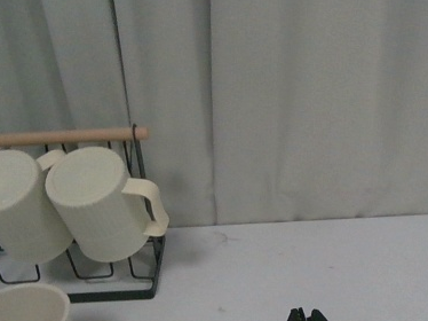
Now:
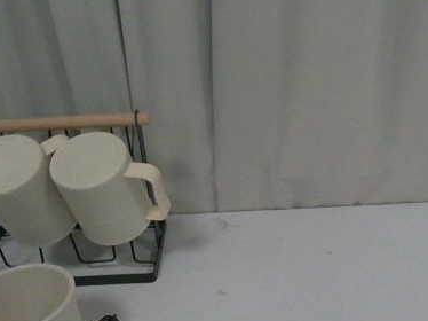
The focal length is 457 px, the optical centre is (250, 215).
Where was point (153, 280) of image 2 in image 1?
[152, 296]
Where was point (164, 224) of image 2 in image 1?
[163, 238]
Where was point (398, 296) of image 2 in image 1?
[402, 313]
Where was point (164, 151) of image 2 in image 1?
[162, 164]
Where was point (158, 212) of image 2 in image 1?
[156, 228]
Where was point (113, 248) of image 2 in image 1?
[111, 264]
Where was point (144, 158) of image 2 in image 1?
[142, 172]
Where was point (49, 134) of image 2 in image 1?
[46, 149]
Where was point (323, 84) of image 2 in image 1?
[324, 96]
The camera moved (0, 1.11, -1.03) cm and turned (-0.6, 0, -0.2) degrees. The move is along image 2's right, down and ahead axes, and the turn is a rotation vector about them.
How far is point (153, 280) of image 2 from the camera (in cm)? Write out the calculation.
In image 1: (152, 296)
Lens distortion: small
Without the rotation = (152, 296) rotated by (0.6, 0, 0.2) degrees = (152, 291)
Parallax in y = 291 - 280 = 11 px
Pixels from centre = 291 - 215 = 76 px
Depth = (focal length × move down - pixels from centre × move ahead) / parallax = (457 × 1.11 - 76 × (-1.03)) / 11 = (507.27 - (-78.28)) / 11 = 585.55 / 11 = 53.2 cm
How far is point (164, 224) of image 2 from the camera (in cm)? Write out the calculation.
In image 1: (163, 238)
Lens distortion: small
Without the rotation = (163, 238) rotated by (0.6, 0, 0.2) degrees = (163, 233)
Parallax in y = 233 - 224 = 9 px, too small to triangulate
Depth ≈ 62.7 cm
